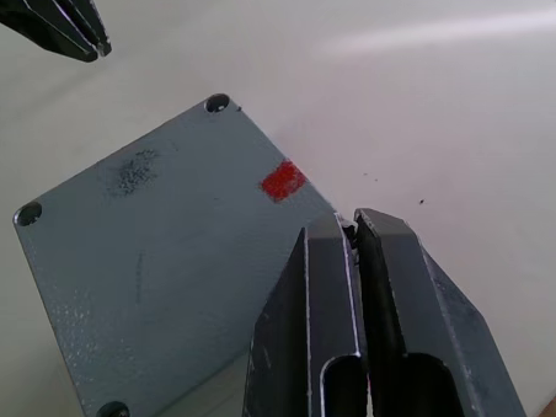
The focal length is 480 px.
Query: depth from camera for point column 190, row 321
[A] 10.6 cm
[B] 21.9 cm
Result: A
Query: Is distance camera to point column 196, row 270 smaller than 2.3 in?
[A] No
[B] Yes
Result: A
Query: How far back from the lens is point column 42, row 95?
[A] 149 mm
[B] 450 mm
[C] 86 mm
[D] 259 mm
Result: D
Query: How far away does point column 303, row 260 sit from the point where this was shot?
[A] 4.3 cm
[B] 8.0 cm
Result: B
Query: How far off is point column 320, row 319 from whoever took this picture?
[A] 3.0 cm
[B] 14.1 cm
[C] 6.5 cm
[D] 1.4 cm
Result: C
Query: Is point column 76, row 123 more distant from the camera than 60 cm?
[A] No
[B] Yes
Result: A
